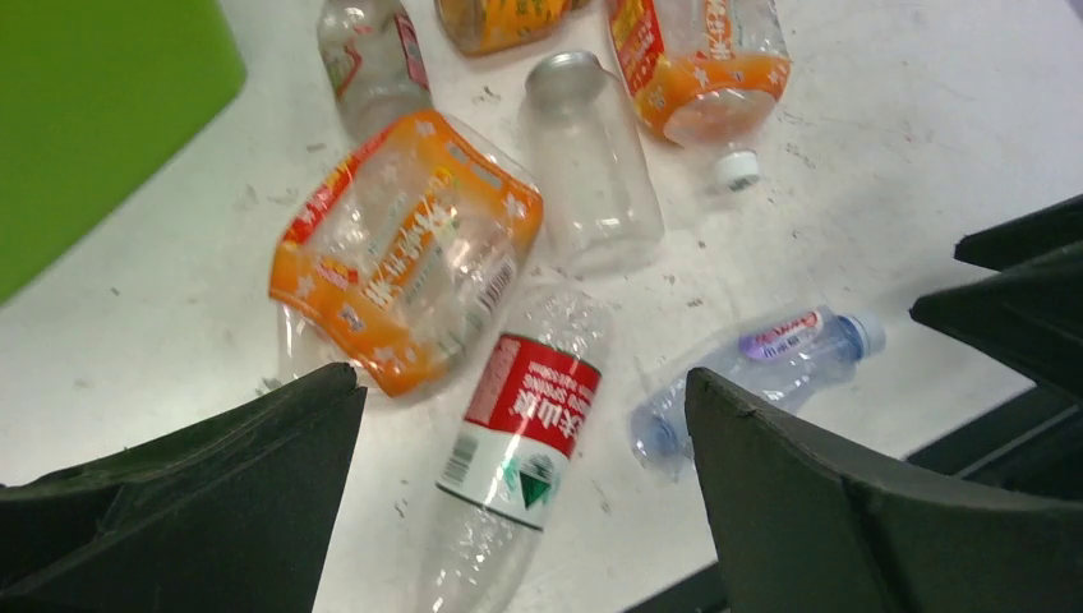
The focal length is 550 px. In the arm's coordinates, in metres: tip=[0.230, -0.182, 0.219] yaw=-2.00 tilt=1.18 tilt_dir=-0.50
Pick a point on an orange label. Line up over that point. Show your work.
Orange label: pixel (408, 350)
Where the gripper would land: (480, 423)
Error right in the picture ≈ -0.041 m
Error up in the picture ≈ 0.039 m
Picture right, in the arm's axes = (cos(yaw), sin(yaw)) = (cos(-2.00), sin(-2.00)) = (-0.416, -0.909)
Picture up, in the arm's axes = (-sin(yaw), cos(yaw)) = (0.909, -0.416)
Move = error right · picture right + error up · picture up = -0.041 · (-0.416, -0.909) + 0.039 · (0.909, -0.416) = (0.053, 0.021) m
Target = tip + move = (0.230, -0.182) + (0.053, 0.021) = (0.283, -0.161) m
Length of the move = √(0.053² + 0.021²) = 0.057 m
Already lined up (within 0.02 m)? 0.057 ≥ 0.02, so no
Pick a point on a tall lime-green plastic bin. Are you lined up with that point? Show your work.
Tall lime-green plastic bin: pixel (121, 69)
Where the gripper would land: (480, 423)
Error right in the picture ≈ -0.192 m
Error up in the picture ≈ 0.169 m
Picture right, in the arm's axes = (cos(yaw), sin(yaw)) = (cos(-2.00), sin(-2.00)) = (-0.416, -0.909)
Picture up, in the arm's axes = (-sin(yaw), cos(yaw)) = (0.909, -0.416)
Move = error right · picture right + error up · picture up = -0.192 · (-0.416, -0.909) + 0.169 · (0.909, -0.416) = (0.233, 0.104) m
Target = tip + move = (0.230, -0.182) + (0.233, 0.104) = (0.463, -0.078) m
Length of the move = √(0.233² + 0.104²) = 0.255 m
Lined up (within 0.02 m)? 0.255 ≥ 0.02, so no
